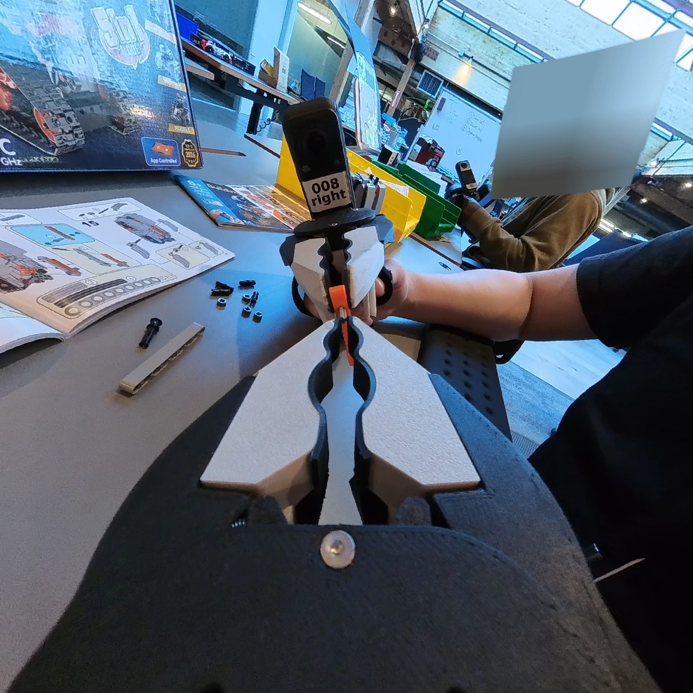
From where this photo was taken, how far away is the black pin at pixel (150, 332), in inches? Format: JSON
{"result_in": 7.7}

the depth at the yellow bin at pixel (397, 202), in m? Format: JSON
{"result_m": 0.530}

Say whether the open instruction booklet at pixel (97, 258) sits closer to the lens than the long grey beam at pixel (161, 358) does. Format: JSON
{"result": false}

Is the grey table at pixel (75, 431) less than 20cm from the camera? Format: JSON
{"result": true}

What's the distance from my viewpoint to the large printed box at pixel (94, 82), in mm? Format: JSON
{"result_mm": 265}

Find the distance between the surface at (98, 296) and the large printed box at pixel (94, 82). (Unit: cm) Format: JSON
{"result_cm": 22.9}

